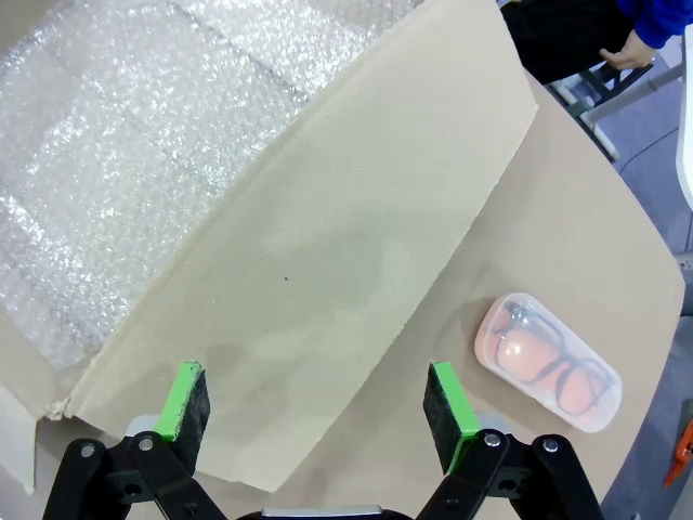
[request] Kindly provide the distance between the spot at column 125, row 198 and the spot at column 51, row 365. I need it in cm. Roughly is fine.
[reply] 11
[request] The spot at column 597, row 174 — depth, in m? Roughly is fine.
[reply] 0.33
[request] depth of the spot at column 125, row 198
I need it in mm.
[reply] 211
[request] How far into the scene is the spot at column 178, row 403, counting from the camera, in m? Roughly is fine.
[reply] 0.11
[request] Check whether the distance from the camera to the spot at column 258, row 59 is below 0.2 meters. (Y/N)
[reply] N
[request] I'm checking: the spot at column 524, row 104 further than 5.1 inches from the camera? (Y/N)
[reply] Y
